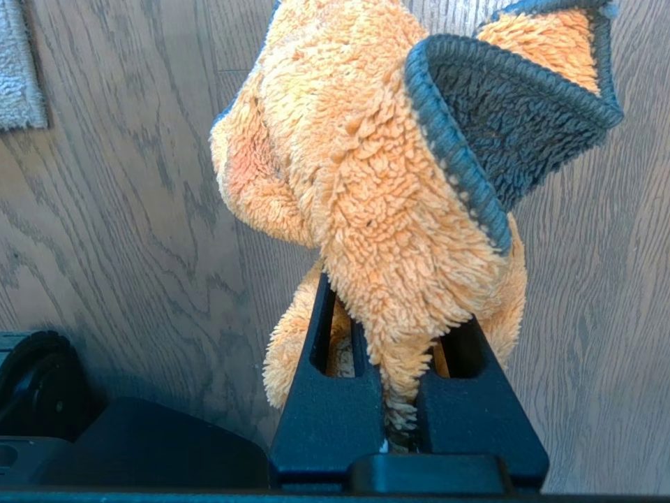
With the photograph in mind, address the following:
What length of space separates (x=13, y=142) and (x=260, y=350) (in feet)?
1.02

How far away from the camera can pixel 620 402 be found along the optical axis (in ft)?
1.73

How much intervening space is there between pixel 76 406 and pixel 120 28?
39.1 centimetres

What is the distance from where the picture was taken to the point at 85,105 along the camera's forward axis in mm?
396

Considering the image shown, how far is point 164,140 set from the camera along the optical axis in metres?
0.41

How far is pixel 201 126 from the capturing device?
15.84 inches

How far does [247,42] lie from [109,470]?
370 mm

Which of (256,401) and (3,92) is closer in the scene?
(3,92)

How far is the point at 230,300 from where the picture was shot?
0.48 metres

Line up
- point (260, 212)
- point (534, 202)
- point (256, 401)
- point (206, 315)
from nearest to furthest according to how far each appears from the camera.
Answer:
1. point (260, 212)
2. point (534, 202)
3. point (206, 315)
4. point (256, 401)

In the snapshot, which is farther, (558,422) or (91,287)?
(558,422)

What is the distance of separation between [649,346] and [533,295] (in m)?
0.16

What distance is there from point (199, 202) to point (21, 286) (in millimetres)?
221

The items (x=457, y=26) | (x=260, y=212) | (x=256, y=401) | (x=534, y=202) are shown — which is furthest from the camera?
(x=256, y=401)

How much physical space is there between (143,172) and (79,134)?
0.204 ft

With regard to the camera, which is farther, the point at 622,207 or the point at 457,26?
the point at 622,207

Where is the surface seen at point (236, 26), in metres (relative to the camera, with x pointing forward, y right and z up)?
(0.368, -0.081, 0.185)

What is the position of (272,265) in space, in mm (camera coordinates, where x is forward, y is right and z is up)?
(461, -64, -14)

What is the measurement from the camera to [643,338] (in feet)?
1.60

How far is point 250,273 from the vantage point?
1.524 feet

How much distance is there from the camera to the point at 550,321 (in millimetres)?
487

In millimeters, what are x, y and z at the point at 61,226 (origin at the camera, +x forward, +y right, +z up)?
(444, -269, 25)

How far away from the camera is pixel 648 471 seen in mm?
573
